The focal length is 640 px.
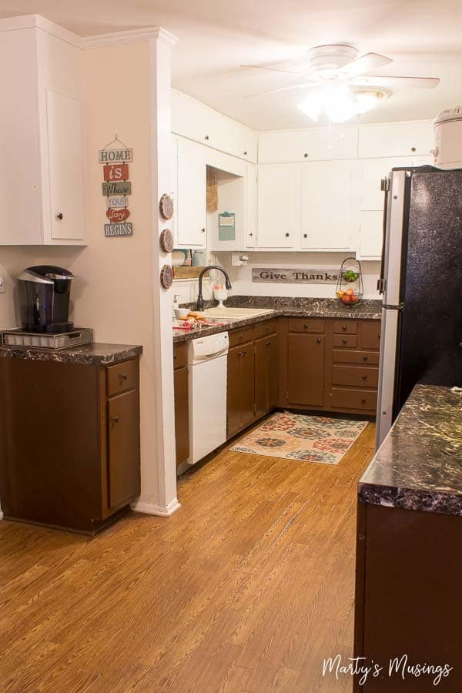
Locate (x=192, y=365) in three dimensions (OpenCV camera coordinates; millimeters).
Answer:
(-235, 114, 3883)

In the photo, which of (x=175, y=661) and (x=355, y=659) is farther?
(x=175, y=661)

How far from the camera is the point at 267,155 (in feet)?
18.8

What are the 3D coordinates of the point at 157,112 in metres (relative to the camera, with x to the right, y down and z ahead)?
(-0.36, -1.15, 3.17)

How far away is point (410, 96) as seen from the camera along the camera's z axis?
4.40 metres

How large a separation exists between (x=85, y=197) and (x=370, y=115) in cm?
270

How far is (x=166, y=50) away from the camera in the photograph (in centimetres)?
322

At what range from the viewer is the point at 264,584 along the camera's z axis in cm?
272

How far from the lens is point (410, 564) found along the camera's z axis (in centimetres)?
128

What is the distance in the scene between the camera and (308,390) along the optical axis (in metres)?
5.46

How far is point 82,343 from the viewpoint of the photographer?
3350 mm

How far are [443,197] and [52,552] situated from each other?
233 centimetres

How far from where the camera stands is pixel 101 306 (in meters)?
3.44

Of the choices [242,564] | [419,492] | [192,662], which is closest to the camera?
[419,492]

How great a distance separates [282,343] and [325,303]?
703 millimetres

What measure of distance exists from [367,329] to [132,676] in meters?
3.63

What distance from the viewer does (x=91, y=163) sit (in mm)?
3340

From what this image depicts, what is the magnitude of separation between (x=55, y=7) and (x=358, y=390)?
142 inches

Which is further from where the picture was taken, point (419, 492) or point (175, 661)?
point (175, 661)

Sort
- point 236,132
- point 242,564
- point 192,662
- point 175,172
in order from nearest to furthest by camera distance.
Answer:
point 192,662 < point 242,564 < point 175,172 < point 236,132

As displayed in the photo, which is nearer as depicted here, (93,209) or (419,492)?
(419,492)

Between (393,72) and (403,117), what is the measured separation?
1.35m

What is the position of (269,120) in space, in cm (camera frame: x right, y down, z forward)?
(32, -184, 525)
